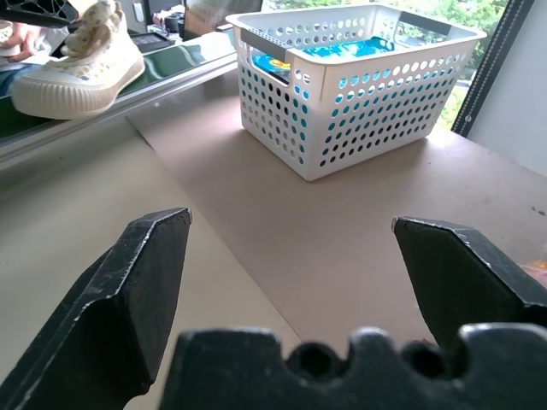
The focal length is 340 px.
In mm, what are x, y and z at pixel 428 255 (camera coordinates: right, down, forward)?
(40, 13, 84)

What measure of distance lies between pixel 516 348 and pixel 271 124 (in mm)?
363

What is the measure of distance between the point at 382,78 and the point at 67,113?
0.976 feet

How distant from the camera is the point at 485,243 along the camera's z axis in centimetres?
7.1

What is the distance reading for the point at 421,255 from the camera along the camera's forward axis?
0.09 metres

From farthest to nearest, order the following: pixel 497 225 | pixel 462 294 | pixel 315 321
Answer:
pixel 497 225, pixel 315 321, pixel 462 294

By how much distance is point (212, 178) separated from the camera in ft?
1.23

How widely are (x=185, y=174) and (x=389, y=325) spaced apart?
25.2 cm

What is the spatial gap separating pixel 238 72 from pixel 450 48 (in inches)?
9.15

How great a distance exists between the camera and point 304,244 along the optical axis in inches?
12.02

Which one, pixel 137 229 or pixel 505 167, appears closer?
pixel 137 229

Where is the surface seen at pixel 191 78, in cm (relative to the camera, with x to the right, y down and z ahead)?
(-9.9, -16.4, 43.6)

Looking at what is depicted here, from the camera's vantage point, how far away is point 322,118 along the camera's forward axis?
1.049ft

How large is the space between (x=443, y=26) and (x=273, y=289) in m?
0.37

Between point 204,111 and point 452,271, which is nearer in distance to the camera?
point 452,271

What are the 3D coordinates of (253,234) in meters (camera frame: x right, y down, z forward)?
(-0.014, 0.027, 0.312)

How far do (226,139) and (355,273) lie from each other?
0.24 meters

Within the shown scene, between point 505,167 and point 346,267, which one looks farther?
point 505,167

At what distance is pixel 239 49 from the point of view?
375mm

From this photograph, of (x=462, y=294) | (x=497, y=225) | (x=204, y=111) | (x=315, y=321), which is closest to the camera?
(x=462, y=294)

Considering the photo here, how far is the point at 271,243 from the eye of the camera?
1.002 feet

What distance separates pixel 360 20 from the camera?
0.49m

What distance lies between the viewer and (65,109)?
30.2cm
